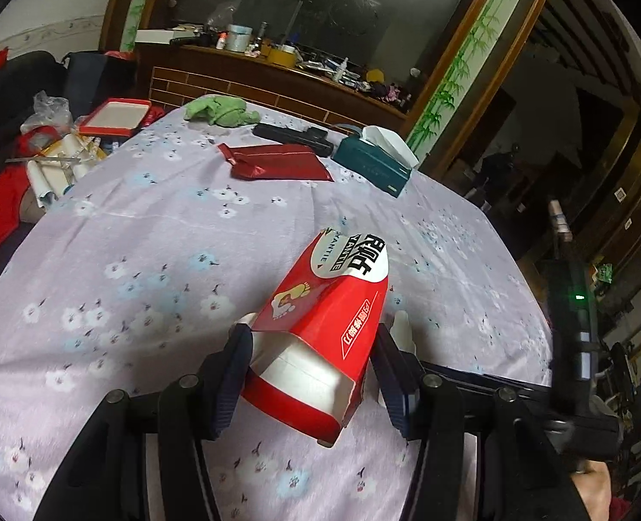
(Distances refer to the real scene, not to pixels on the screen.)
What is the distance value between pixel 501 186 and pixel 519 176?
304 mm

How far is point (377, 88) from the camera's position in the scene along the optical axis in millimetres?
854

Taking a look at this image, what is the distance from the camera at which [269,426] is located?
0.152m

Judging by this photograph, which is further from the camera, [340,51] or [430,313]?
[340,51]

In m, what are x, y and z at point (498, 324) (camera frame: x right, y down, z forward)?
(0.287, 0.102, 0.348)

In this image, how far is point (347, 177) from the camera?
1.489 ft

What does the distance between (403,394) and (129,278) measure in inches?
8.39

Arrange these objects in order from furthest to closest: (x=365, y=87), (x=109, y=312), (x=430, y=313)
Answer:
(x=365, y=87) → (x=430, y=313) → (x=109, y=312)

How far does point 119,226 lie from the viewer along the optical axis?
0.658ft

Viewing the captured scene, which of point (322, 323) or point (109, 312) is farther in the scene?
point (109, 312)

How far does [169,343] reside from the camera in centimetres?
16.1

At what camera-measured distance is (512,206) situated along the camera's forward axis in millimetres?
2722

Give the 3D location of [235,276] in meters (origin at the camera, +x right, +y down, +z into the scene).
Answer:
(-0.075, 0.014, 0.227)

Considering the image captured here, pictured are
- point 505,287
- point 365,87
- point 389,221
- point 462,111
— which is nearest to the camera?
point 389,221

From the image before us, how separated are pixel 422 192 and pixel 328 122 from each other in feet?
1.790

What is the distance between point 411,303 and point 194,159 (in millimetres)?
337

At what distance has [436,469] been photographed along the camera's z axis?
4.1 cm

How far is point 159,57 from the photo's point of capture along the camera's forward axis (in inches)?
26.70

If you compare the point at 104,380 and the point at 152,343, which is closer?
the point at 104,380

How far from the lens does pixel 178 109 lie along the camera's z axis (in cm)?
39.5

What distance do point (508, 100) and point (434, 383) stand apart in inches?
217.68

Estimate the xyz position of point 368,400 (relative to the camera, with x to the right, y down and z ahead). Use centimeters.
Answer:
(4.0, 11.5, 19.4)

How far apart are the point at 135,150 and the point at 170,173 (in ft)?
0.265
